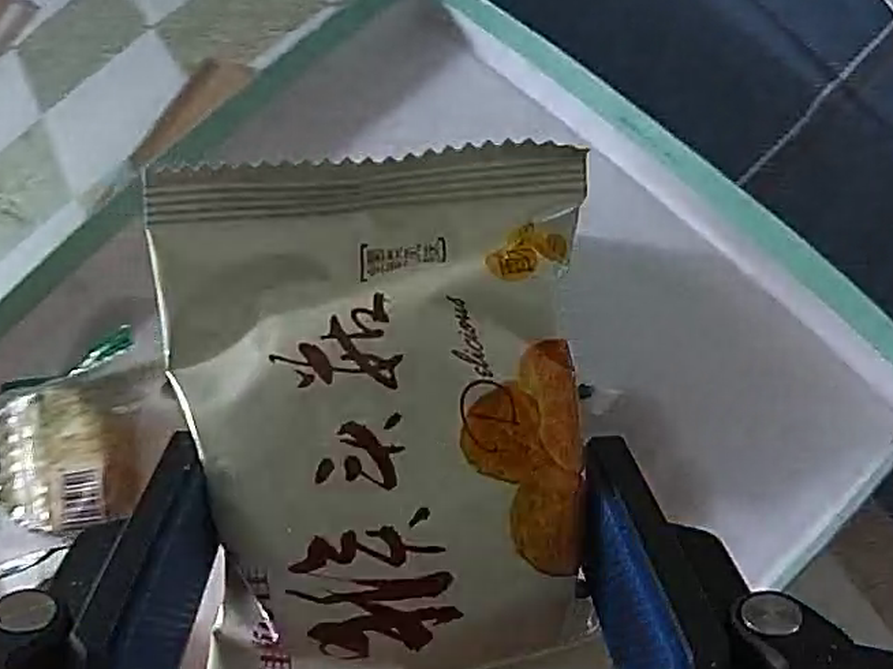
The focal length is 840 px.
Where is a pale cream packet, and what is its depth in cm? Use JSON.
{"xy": [369, 355], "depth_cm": 11.0}
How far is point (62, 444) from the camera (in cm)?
25.3
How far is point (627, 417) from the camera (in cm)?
22.7
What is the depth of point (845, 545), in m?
0.193
